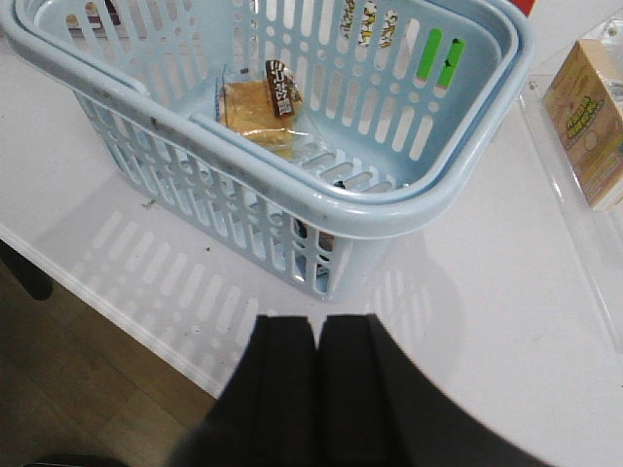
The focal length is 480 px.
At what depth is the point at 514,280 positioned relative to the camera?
16.83 inches

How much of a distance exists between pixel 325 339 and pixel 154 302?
0.32m

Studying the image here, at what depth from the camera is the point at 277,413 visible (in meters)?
0.08

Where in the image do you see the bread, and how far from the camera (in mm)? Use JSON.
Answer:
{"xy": [261, 105], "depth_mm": 454}

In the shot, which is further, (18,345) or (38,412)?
(18,345)

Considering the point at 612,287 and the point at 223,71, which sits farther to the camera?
the point at 223,71

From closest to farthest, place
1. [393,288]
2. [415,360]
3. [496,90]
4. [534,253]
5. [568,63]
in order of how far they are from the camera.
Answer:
[496,90] → [415,360] → [393,288] → [534,253] → [568,63]

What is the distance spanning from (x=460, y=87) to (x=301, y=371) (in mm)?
338

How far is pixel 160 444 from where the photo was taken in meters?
1.03

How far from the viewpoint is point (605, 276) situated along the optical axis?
43.5 cm

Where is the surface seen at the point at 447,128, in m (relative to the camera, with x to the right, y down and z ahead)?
(0.116, -0.078, 0.403)

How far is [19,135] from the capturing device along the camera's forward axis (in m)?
0.48

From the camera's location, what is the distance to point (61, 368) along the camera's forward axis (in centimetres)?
110.3

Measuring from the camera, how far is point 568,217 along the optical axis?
0.47 meters

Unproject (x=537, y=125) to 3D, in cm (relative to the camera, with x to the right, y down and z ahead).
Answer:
(25.4, -10.8, 53.5)

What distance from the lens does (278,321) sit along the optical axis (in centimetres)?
11.1

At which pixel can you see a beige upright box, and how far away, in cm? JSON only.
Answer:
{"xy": [589, 122], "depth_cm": 46.6}

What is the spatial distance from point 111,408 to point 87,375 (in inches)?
3.91

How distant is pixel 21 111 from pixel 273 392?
53.0 cm
